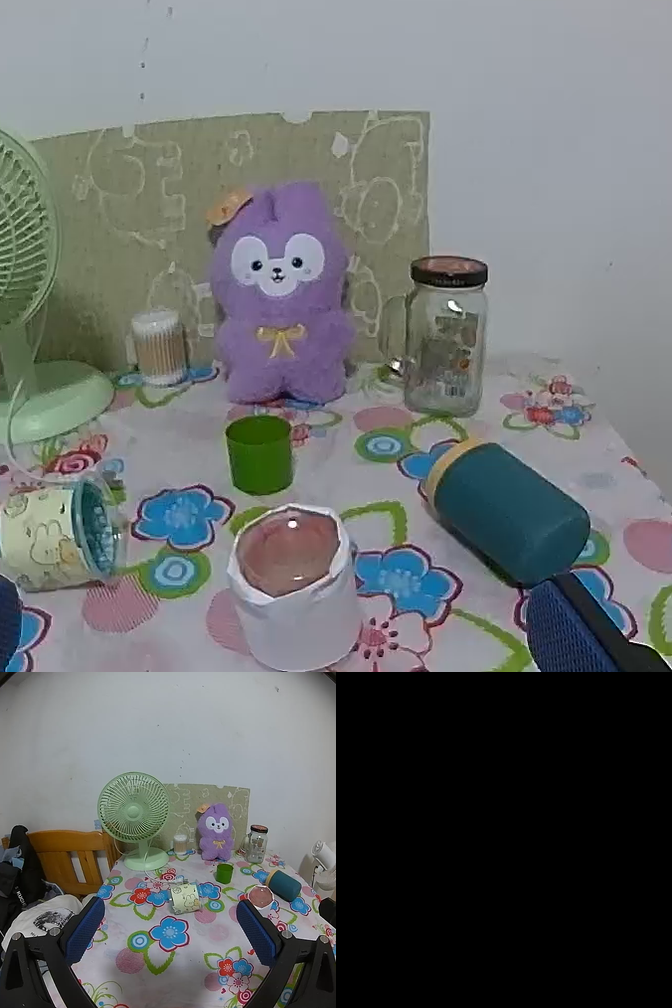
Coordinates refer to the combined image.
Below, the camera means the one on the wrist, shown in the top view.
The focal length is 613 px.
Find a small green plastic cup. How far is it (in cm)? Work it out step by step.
Position in the image: (261, 456)
Opposite edges: (228, 455), (292, 453)
Apparent size = sqrt((292 - 228)^2 + (455 - 453)^2) = 64 px
Actual size ≈ 4.9 cm
Distance from the camera = focal length * actual size / apparent size = 613 * 4.9 / 64 = 46.9 cm
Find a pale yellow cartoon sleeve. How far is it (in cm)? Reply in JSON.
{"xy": [59, 534], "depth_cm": 35.4}
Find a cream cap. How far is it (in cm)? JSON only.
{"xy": [444, 464], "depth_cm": 40.8}
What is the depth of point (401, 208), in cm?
62.9
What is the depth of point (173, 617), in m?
0.36
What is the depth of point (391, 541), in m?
0.41
